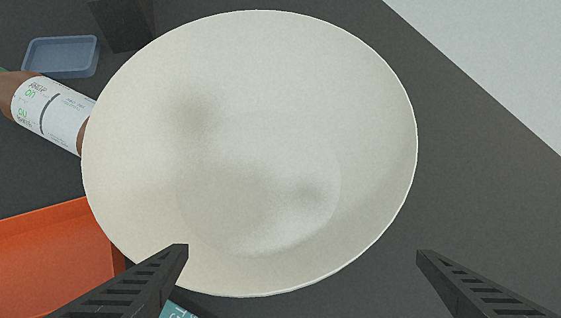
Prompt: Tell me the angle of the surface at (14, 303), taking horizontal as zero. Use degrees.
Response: 0 deg.

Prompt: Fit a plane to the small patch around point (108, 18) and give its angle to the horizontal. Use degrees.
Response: 90 deg.

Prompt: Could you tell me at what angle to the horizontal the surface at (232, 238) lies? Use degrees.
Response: 0 deg.

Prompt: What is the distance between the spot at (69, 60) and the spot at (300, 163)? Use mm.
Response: 285 millimeters.

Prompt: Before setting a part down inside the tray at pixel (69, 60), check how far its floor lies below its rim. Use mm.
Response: 8 millimeters.

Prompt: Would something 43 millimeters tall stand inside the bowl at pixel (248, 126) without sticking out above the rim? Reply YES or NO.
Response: YES.

